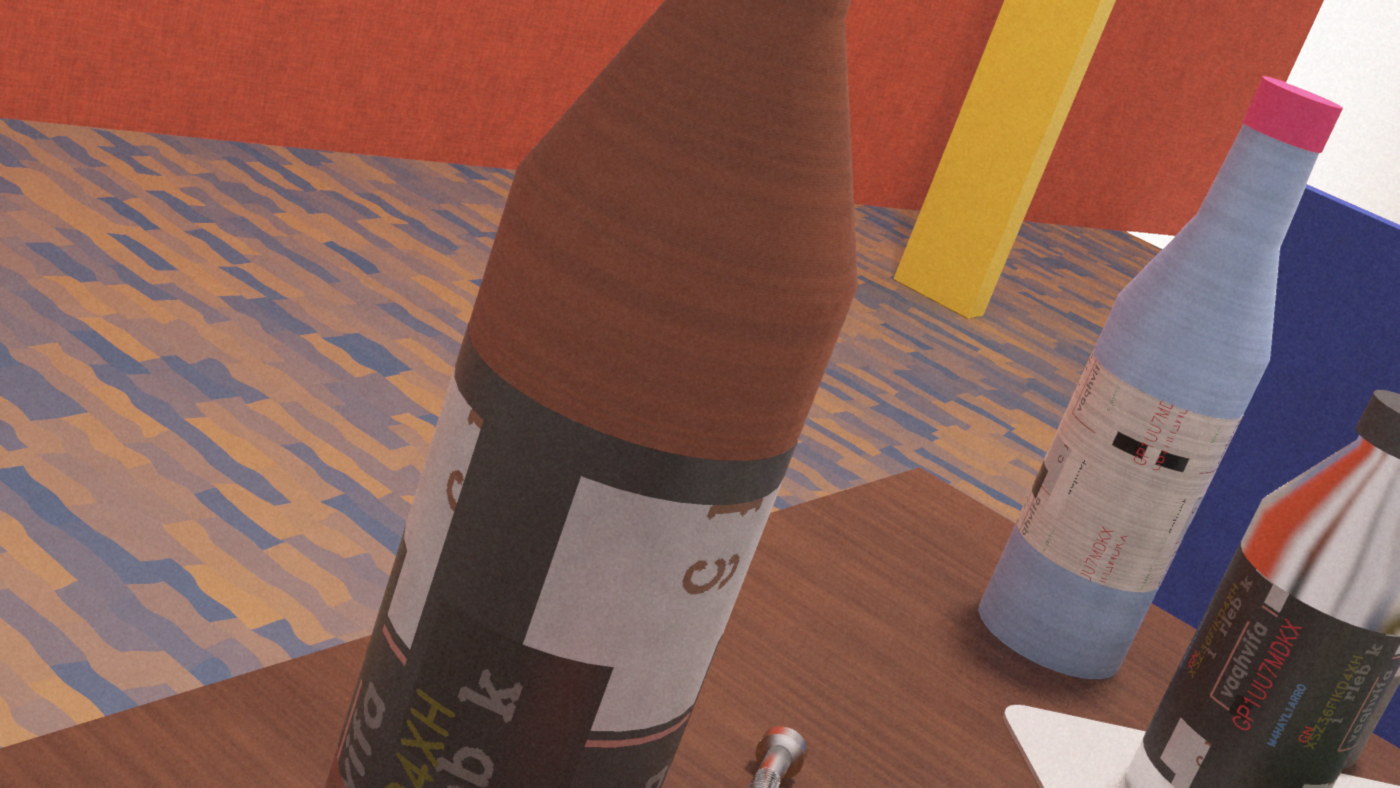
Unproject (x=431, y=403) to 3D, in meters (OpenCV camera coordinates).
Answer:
(-0.371, 0.013, 2.451)

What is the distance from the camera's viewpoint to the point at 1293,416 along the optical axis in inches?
41.96

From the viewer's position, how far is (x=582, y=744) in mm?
379

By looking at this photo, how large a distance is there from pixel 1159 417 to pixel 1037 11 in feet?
10.20

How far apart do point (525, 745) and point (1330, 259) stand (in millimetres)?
797

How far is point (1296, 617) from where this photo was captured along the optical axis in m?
0.56

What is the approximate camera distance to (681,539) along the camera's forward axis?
36.4cm

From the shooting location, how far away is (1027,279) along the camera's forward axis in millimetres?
4288

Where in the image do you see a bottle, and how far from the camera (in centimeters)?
[1157, 405], 64.3 centimeters

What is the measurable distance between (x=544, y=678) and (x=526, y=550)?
29 mm

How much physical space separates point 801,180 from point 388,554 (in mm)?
1737

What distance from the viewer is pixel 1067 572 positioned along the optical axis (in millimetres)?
669

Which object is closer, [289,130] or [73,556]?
[73,556]

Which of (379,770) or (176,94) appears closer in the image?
(379,770)

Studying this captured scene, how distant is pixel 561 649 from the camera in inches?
14.51

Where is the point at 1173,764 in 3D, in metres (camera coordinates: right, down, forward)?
(0.158, 0.123, 0.590)

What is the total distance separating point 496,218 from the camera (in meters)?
3.32

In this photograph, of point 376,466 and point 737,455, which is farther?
point 376,466
